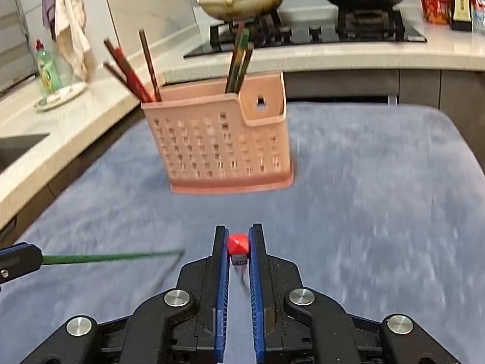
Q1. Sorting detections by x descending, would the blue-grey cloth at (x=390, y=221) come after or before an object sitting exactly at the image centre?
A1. before

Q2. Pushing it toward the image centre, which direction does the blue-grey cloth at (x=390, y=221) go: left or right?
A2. left

